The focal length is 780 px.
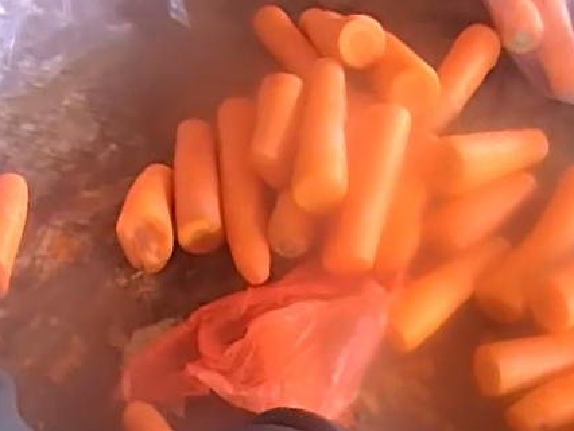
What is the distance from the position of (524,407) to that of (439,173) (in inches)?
8.19

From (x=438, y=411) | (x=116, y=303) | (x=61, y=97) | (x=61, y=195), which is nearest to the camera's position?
(x=438, y=411)

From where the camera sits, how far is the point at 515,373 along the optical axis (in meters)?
0.55

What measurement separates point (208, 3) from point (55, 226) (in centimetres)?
47.5

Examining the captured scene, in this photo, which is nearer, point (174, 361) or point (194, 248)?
point (174, 361)

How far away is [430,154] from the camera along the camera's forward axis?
0.65 m

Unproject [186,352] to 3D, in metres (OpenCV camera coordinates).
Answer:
(-0.075, 0.102, 0.587)

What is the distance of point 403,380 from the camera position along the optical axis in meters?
0.57

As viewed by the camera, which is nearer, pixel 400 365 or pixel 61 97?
pixel 400 365

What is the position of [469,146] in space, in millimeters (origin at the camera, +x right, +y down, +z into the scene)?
(156, -59, 666)

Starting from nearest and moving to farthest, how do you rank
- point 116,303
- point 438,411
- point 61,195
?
point 438,411 → point 116,303 → point 61,195

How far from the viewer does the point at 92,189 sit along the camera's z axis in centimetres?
72.2

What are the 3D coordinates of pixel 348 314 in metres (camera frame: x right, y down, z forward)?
(0.041, 0.067, 0.523)

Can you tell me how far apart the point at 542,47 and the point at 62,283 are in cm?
50.8

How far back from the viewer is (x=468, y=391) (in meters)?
0.55

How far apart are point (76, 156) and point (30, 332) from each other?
0.662ft

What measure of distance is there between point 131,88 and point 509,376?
1.619 feet

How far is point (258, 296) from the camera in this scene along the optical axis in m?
0.61

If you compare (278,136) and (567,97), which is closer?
(278,136)

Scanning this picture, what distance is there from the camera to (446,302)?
0.59m

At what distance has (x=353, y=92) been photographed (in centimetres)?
73.3

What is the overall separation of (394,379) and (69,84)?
47.2 centimetres

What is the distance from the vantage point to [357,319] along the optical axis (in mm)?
515
